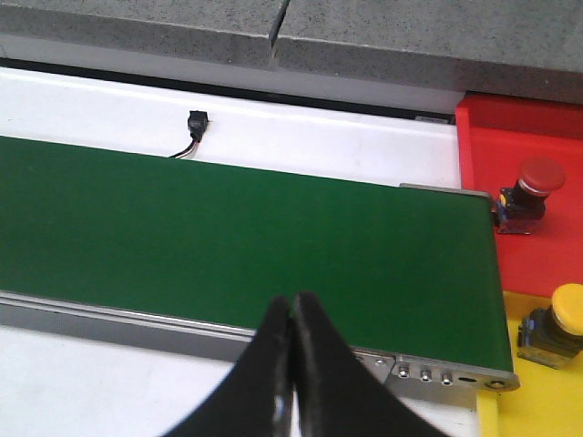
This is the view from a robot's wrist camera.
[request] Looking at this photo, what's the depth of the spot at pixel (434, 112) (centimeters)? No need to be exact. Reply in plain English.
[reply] From the lens, the spot at pixel (434, 112) is about 52cm away.
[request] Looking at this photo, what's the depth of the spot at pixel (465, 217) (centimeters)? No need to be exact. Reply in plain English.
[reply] From the lens, the spot at pixel (465, 217) is about 36cm away.
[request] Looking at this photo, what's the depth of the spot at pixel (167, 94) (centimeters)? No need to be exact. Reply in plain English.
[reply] From the lens, the spot at pixel (167, 94) is about 55cm away.
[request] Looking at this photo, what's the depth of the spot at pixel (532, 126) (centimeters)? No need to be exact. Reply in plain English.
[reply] From the lens, the spot at pixel (532, 126) is about 50cm away.
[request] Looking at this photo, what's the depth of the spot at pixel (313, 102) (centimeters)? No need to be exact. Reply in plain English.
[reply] From the lens, the spot at pixel (313, 102) is about 54cm away.
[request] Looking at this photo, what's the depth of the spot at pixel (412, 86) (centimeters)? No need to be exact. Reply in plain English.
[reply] From the lens, the spot at pixel (412, 86) is about 49cm away.
